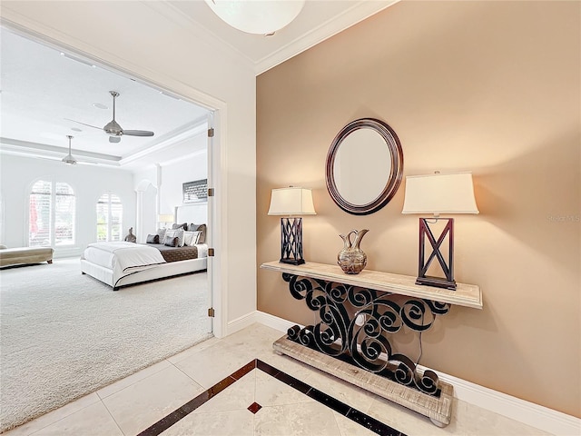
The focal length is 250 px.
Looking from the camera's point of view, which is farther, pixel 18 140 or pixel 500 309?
pixel 18 140

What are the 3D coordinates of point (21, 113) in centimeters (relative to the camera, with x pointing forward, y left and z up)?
(459, 501, 193)

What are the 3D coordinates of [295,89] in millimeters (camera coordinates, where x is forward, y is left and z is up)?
(2559, -52, 1334)

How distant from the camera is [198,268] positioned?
220 inches

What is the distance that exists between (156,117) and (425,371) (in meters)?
5.60

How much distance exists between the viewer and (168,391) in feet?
5.78

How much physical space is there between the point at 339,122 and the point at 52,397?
9.89 feet

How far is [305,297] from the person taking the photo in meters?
2.28

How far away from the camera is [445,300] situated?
1.41 metres

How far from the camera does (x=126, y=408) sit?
1605 mm

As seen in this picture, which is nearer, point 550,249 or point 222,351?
point 550,249

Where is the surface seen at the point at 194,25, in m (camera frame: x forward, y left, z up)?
(2.24, 0.87, 1.75)

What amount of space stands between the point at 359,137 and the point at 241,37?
1557mm

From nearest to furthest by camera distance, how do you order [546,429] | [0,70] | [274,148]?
[546,429] < [274,148] < [0,70]

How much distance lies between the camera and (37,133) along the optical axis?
18.4 feet

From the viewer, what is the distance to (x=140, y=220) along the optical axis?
892 centimetres

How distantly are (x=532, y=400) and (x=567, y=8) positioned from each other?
7.38ft

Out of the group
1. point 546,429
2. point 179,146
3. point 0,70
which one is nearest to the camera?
point 546,429

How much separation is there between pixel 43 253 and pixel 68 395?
6612 mm

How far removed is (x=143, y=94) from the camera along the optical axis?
12.7ft

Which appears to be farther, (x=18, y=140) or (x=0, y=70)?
(x=18, y=140)

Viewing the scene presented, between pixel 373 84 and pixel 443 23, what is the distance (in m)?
0.57

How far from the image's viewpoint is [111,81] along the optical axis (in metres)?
3.46
